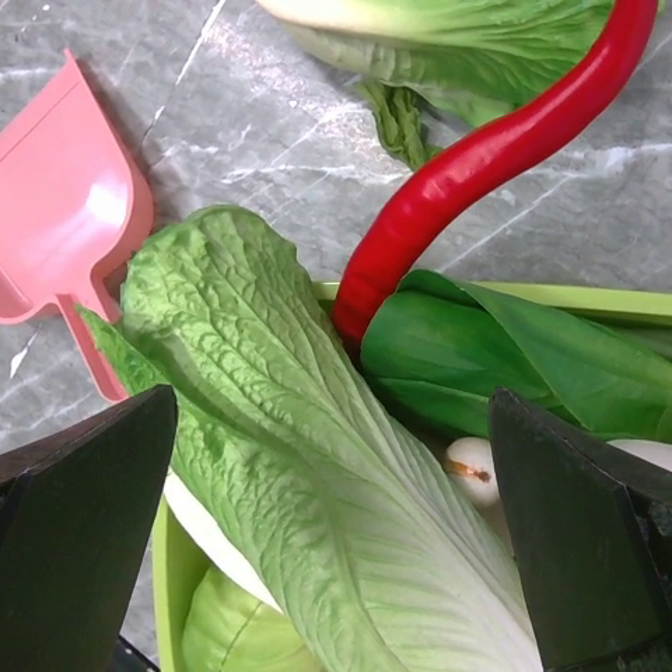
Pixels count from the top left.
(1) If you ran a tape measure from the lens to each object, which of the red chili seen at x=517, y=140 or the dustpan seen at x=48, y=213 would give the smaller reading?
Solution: the red chili
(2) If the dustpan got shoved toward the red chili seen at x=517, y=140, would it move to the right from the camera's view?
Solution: yes
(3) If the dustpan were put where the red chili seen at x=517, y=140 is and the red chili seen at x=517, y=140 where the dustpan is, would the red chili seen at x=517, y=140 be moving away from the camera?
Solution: yes
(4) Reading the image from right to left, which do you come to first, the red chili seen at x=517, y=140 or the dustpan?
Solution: the red chili
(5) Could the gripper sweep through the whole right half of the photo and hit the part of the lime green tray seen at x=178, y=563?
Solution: no
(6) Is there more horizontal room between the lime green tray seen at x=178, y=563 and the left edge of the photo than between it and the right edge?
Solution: no
